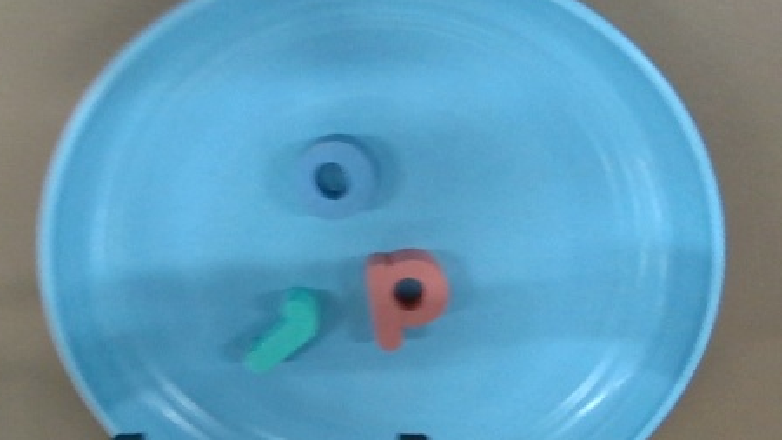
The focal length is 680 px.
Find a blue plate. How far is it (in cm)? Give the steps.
Pixel: (537, 155)
Endpoints: (48, 312), (714, 177)
Size in pixels = √((714 − 48)² + (312 − 177)²) = 680 px
True size ≈ 19.1 cm
Depth = focal length × true size / size in pixels = 680 × 19.1 / 680 = 19.1 cm
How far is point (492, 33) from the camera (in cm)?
18.2
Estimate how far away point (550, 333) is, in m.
0.218
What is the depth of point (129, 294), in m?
0.212
